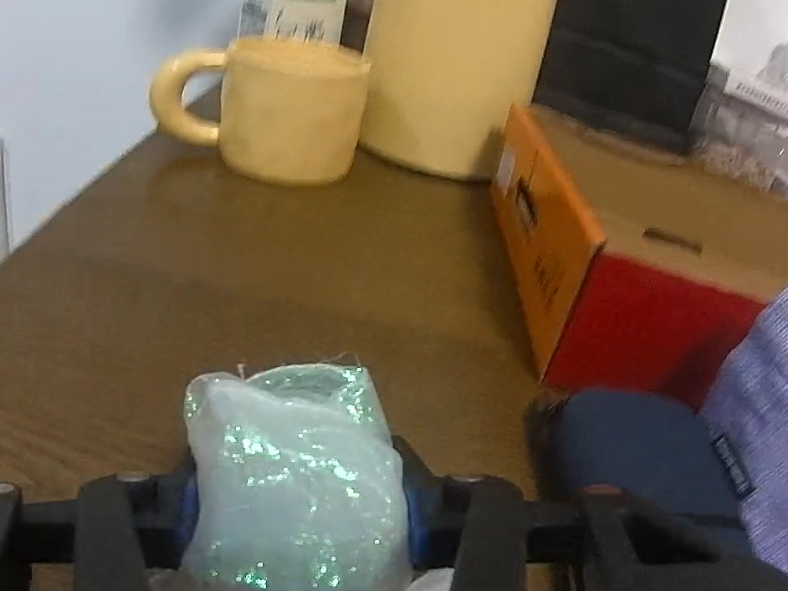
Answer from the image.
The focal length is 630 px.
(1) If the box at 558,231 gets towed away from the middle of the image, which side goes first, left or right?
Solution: right
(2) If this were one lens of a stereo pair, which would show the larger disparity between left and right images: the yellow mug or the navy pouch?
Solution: the navy pouch
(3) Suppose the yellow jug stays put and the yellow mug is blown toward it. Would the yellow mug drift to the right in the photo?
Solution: yes
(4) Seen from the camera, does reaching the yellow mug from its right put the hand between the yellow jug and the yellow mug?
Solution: yes
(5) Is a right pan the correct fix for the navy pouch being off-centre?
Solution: yes
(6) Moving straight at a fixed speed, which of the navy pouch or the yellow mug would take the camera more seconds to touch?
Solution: the yellow mug
